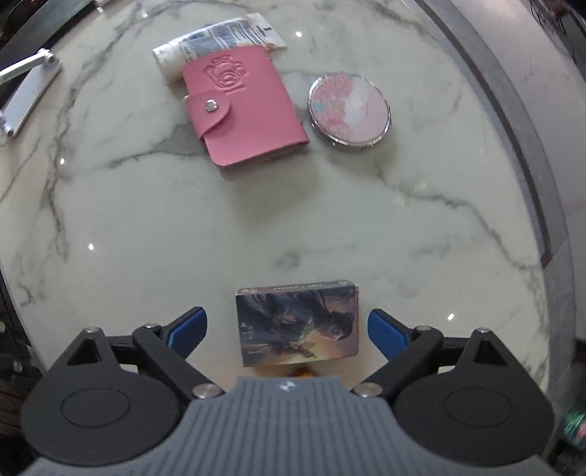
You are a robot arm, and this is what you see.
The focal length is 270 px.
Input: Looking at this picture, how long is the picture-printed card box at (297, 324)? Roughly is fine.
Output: 76 millimeters
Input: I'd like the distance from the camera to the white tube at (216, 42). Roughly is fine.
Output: 181 millimeters
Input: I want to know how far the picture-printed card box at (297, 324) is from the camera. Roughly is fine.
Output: 163 millimeters
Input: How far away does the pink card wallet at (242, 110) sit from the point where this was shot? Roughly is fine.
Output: 172 millimeters
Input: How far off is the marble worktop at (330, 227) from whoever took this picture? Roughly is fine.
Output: 201 millimeters
